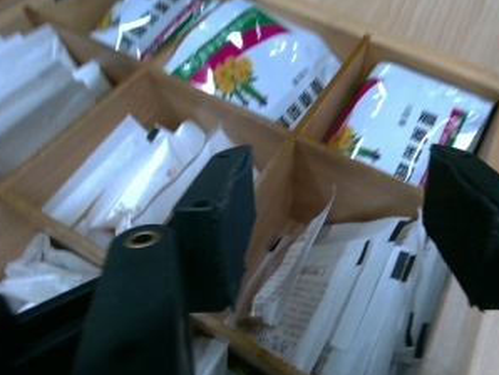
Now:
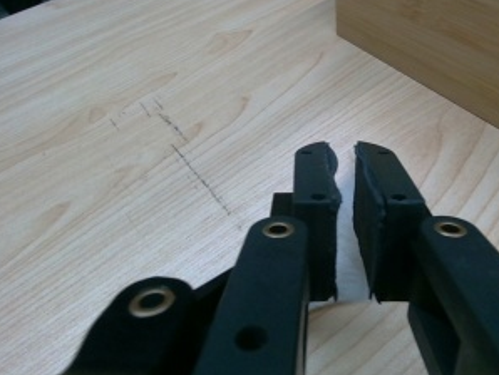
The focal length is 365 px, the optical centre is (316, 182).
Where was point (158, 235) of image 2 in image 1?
out of view
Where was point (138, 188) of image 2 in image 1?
out of view
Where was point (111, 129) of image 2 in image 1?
out of view
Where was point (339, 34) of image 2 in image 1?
out of view
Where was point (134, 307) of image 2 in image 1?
on the gripper
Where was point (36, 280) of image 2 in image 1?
out of view
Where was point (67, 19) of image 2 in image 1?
out of view
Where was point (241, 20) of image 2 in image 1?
out of view
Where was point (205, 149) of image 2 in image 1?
out of view
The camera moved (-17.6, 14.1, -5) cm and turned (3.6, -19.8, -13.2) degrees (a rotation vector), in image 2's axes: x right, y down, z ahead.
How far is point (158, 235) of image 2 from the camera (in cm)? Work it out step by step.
Match in image 1: out of view, so can't triangulate
Depth by eye ≈ 17.6 cm
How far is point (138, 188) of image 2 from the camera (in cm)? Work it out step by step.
Match in image 1: out of view, so can't triangulate
Depth by eye ≈ 19.4 cm
